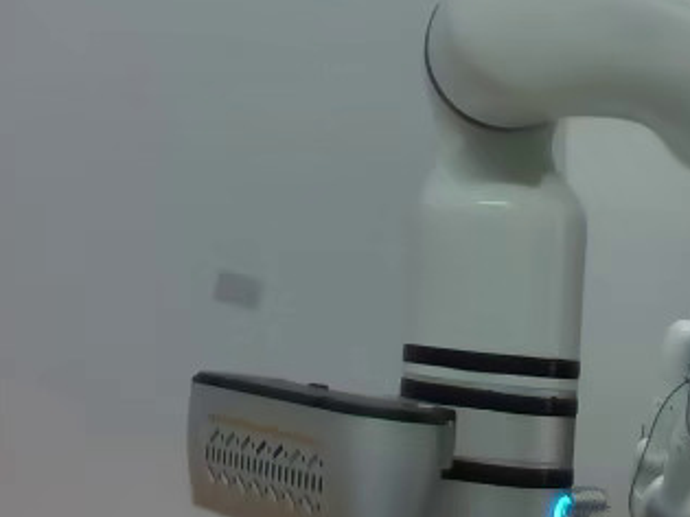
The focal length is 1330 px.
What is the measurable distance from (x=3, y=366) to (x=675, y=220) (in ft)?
6.11

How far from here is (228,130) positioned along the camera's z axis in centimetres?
85.5

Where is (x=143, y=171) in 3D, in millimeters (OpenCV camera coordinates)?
(-132, -56, 864)

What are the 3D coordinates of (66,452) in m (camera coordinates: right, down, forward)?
(-0.183, 0.128, 0.877)

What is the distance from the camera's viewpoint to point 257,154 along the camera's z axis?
85.3cm

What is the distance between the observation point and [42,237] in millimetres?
875

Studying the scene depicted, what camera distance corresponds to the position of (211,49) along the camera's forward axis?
85.4 cm

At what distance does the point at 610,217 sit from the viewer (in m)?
2.56

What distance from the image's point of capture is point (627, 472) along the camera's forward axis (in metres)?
2.58

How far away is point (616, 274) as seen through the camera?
256.7 centimetres

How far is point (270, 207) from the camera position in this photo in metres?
0.85

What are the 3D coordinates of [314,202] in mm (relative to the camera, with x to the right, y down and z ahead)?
(-19, -35, 849)

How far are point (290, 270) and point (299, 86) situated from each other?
0.12 metres

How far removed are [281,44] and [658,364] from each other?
1852 millimetres

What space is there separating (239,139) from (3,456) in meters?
0.27

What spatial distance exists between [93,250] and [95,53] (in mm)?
131

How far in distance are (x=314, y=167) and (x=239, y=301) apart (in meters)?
0.10

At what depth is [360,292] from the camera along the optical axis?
0.85 metres
